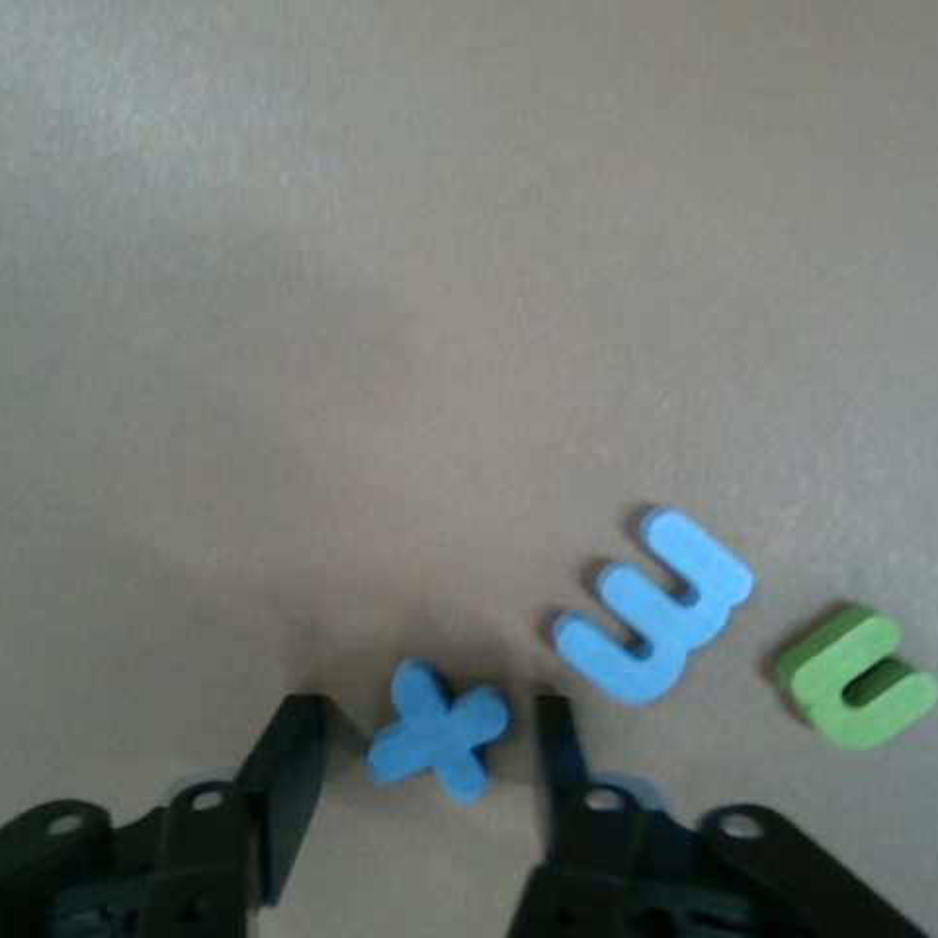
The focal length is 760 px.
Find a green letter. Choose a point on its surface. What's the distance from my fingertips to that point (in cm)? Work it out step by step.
Where the fingertips would meet: pixel (425, 763), depth ~ 16.4 cm
Green letter: pixel (839, 704), depth ~ 14.9 cm
Ahead = object depth - fingertip depth = 14.9 - 16.4 = -1.5 cm
Right of the fingertips ~ 8.3 cm
Down from the fingertips ~ -1.7 cm
Total distance = sqrt(ahead**2 + right**2 + down**2) = sqrt((-1.5)**2 + 8.3**2 + (-1.7)**2) = 8.6 cm
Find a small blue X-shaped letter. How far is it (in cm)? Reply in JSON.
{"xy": [438, 731], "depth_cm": 14.8}
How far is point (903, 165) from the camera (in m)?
0.145
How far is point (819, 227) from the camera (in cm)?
14.6
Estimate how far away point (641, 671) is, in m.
0.149
